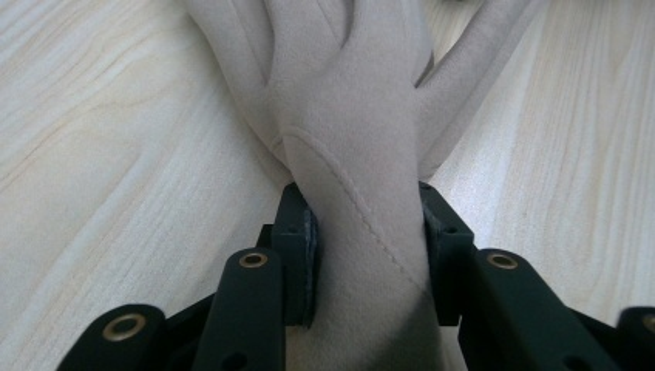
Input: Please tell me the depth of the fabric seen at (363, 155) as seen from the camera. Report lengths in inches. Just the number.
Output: 3.3
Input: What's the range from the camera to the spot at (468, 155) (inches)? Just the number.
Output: 5.3
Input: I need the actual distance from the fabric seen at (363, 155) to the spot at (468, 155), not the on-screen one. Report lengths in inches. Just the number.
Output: 2.8
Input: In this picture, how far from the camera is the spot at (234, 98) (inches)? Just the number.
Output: 4.6
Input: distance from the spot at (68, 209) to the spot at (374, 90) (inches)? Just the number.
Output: 4.0
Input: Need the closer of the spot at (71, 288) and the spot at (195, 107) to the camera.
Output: spot at (71, 288)
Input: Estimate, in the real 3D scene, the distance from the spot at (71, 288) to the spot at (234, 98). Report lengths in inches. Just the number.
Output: 3.0
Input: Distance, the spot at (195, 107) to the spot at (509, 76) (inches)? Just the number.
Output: 5.4
